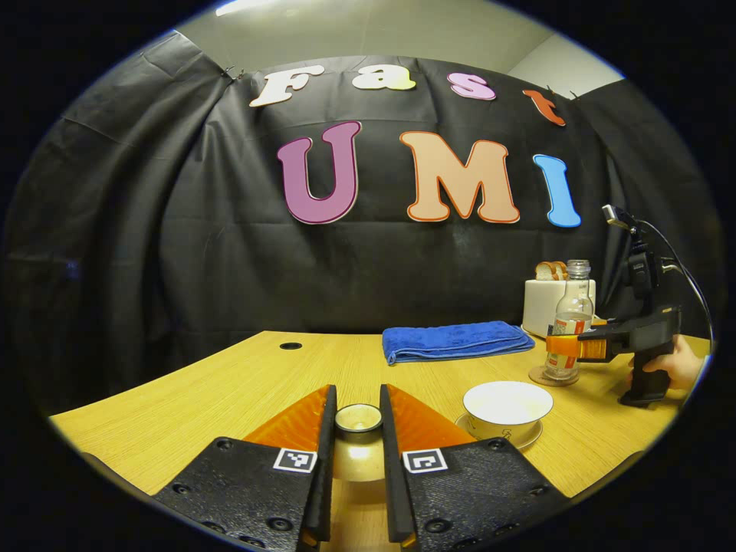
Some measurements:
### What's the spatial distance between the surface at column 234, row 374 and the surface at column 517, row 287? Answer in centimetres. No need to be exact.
73 centimetres

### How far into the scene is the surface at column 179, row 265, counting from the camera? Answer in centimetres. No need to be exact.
It's about 48 centimetres away.

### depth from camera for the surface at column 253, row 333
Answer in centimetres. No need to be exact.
The camera is 65 centimetres from the surface at column 253, row 333.

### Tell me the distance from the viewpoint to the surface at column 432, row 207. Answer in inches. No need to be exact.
I'd say 24 inches.

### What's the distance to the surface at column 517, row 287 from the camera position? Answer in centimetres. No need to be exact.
The surface at column 517, row 287 sits about 62 centimetres away.

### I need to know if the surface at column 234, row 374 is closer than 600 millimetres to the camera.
Yes

